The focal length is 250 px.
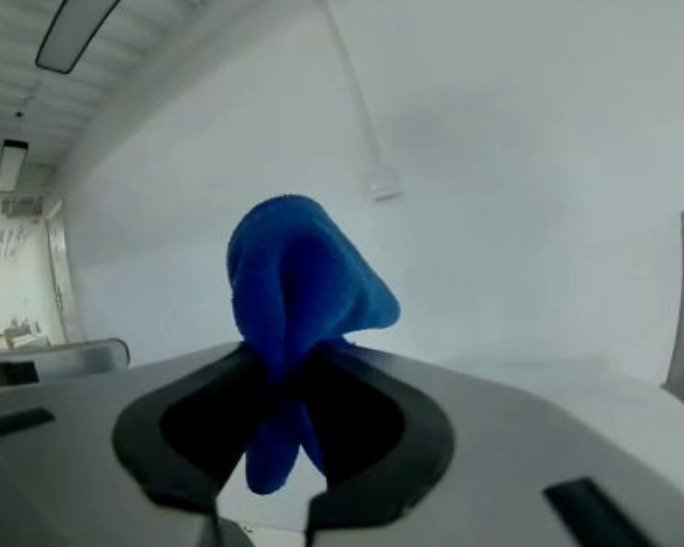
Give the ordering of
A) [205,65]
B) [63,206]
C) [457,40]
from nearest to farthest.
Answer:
1. [457,40]
2. [205,65]
3. [63,206]

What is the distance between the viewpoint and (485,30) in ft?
1.559

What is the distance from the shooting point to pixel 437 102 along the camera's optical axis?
0.578 m

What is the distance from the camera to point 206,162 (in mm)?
831

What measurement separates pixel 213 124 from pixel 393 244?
827 mm

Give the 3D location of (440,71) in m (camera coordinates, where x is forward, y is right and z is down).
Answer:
(0.549, 0.307, -0.536)

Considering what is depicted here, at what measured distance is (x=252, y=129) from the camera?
0.743m

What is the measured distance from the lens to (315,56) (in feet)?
2.032

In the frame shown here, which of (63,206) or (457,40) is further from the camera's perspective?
(63,206)

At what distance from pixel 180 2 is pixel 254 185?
1137mm

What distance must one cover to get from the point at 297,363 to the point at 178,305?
1235 millimetres

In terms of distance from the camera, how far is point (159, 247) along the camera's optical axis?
1.032 metres

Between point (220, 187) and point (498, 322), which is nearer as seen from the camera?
point (498, 322)

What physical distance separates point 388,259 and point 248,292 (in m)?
0.656

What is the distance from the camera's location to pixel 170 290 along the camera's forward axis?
3.492ft

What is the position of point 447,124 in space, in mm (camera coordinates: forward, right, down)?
(589, 302, -382)

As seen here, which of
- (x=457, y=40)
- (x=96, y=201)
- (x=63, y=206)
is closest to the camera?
(x=457, y=40)

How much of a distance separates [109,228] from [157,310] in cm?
72.1

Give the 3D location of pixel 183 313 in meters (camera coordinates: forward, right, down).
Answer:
(1.064, -0.747, 0.226)

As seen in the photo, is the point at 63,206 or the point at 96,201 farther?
the point at 63,206

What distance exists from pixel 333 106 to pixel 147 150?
1.036m

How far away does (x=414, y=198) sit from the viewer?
66.5 cm

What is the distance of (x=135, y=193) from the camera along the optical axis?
1021 millimetres
